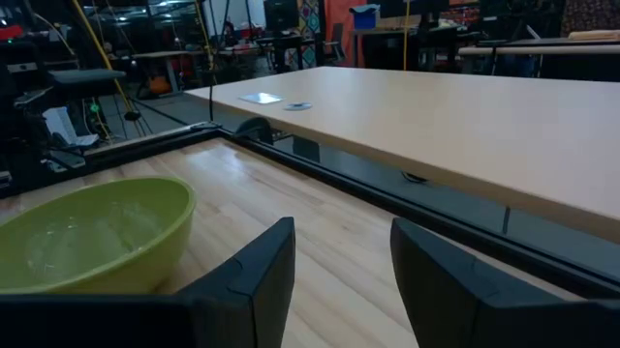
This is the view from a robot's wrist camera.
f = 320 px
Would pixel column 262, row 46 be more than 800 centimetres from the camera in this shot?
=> no
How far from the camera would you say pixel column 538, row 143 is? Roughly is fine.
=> Close to 48 centimetres.
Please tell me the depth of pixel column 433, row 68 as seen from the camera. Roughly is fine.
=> Roughly 234 centimetres.
